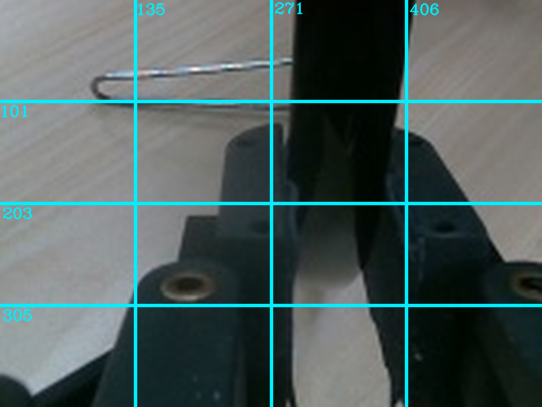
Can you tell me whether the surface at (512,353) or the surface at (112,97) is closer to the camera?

the surface at (512,353)

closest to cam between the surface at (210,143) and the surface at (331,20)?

the surface at (331,20)

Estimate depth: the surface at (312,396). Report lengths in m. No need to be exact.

0.19 m

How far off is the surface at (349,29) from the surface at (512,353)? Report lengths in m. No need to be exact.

0.04 m

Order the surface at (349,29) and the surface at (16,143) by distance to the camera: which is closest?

the surface at (349,29)

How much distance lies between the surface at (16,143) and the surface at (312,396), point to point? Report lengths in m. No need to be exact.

0.12 m

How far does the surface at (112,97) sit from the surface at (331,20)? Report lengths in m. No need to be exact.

0.17 m

